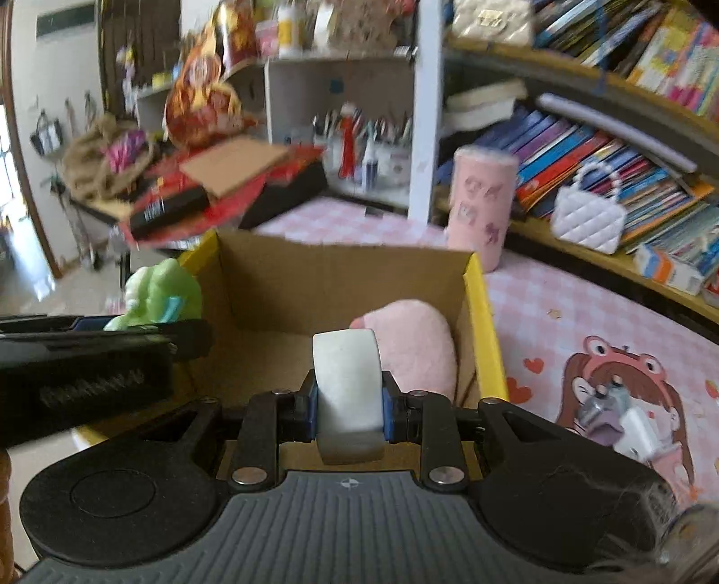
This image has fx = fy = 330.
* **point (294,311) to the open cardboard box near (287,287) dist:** 2.8cm.
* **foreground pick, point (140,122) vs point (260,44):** Point (260,44).
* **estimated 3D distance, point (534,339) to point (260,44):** 86.5cm.
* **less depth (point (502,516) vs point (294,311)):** Point (502,516).
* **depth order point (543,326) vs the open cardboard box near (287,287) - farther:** Point (543,326).
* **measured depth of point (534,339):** 35.1cm.
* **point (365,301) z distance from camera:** 30.7cm.
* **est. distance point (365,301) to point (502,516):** 26.7cm.
